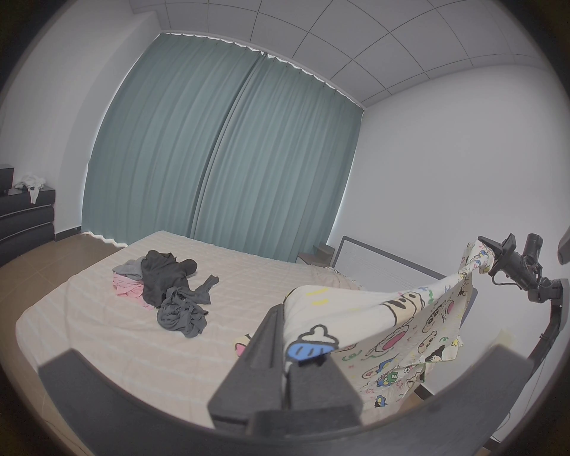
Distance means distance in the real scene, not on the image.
Between point 159,207 and point 296,139, the distance is 1.77 m.
Between point 168,287 and point 334,102, the distance is 2.67 m.
Between point 370,213 and point 202,237, the distance is 1.87 m.
In camera coordinates, point 334,102 has a depth of 1.75 m.
When point 159,207 and point 168,287 are compared by distance to the camera, the closer is point 168,287.
When point 202,237 and point 330,170 are compared by distance to the camera, the closer is point 202,237.
The camera is separated from point 296,139 by 1.71 m.
The depth at point 370,213 is 1.52 m.
